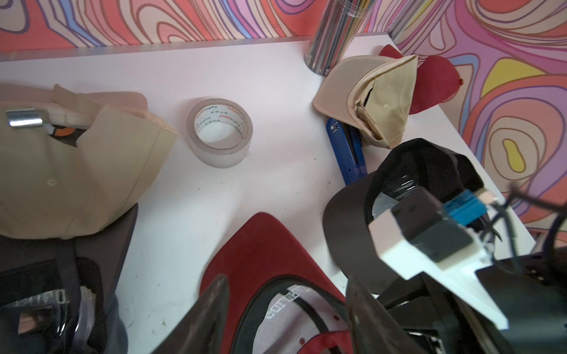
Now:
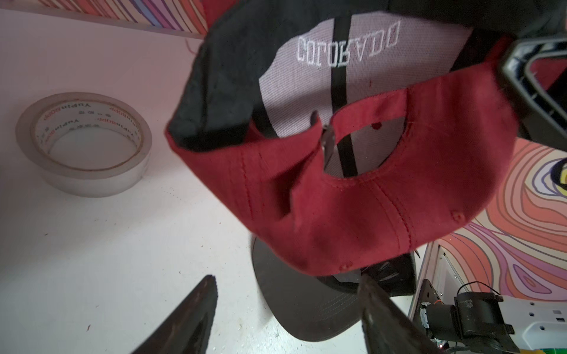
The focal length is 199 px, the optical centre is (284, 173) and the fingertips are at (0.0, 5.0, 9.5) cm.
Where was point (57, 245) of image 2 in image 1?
[204, 195]
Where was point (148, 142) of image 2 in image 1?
[250, 129]
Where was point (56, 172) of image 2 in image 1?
[204, 149]
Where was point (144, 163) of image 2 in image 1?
[248, 146]
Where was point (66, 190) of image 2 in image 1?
[206, 162]
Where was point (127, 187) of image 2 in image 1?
[237, 162]
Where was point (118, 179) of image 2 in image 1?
[234, 156]
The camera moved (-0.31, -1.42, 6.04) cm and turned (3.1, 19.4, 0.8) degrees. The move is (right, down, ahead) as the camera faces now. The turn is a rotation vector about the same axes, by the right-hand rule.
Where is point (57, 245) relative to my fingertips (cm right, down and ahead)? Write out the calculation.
Same point in image 1: (204, 195)
Lens distortion: small
Without the rotation = (204, 195) rotated by (-3.1, -19.4, -0.8) degrees = (108, 215)
Shift in x = 108 - 57 = 51 px
Pixels from centre = 108 - 284 = -176 px
Depth = (focal length * move right - pixels from centre * move ahead) / shift = (199 * (-0.31) - (-176) * 6.04) / 51 = (-61.69 - (-1063.04)) / 51 = 1001.35 / 51 = 19.6 cm
Right of the camera: about -22.5 cm
Down from the camera: about 6.6 cm
Offset = (right, down, depth) - fingertips = (-22.5, 6.6, 19.6) - (0.0, 5.0, 9.5) = (-22.5, 1.6, 10.1) cm
Between the fingers? no
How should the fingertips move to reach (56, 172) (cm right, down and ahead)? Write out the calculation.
Same point in image 1: (204, 149)
Lens distortion: small
Without the rotation = (204, 149) rotated by (-3.1, -19.4, -0.8) degrees = (110, 158)
Shift in x = 110 - 56 = 54 px
Pixels from centre = 110 - 284 = -174 px
Depth = (focal length * move right - pixels from centre * move ahead) / shift = (199 * (-0.31) - (-174) * 6.04) / 54 = (-61.69 - (-1050.96)) / 54 = 989.27 / 54 = 18.3 cm
Right of the camera = (x - centre x) * depth / focal length = (56 - 284) * 18.3 / 199 = -21.0 cm
Down from the camera = (y - centre y) * depth / focal length = (172 - 173) * 18.3 / 199 = -0.1 cm
Offset = (right, down, depth) - fingertips = (-21.0, -0.1, 18.3) - (0.0, 5.0, 9.5) = (-21.0, -5.1, 8.8) cm
Between the fingers? no
